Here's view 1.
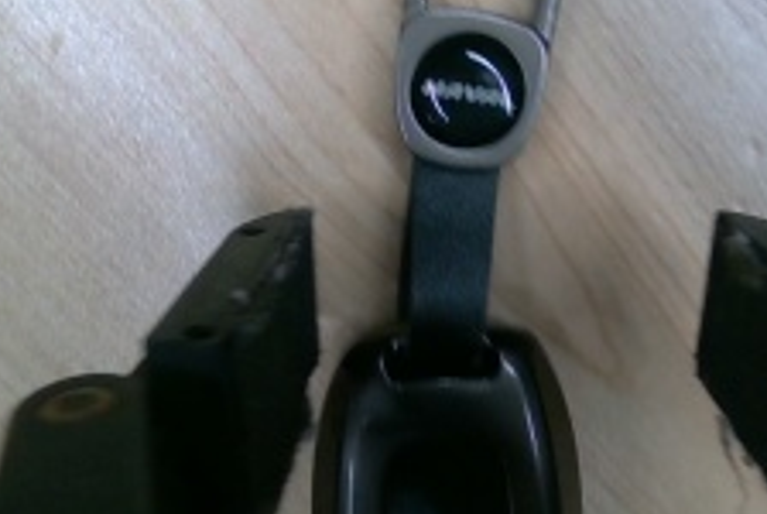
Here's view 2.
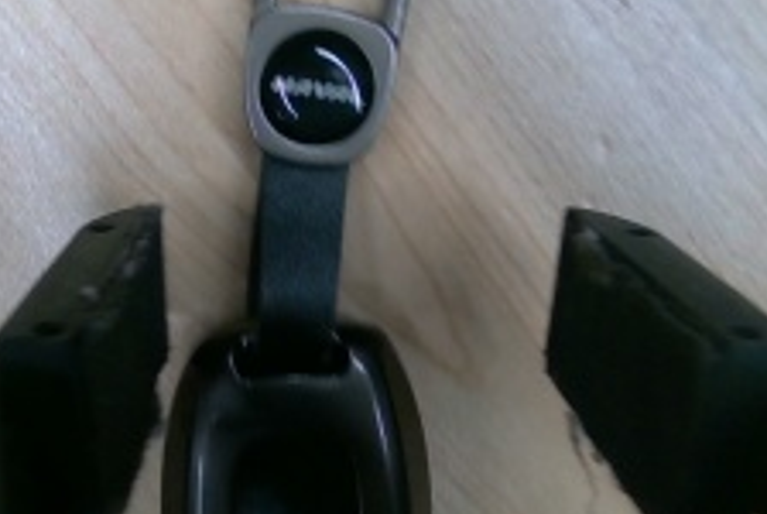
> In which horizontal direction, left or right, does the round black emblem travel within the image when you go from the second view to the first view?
Right
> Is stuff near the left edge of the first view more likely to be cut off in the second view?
Yes
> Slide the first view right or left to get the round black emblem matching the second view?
Left
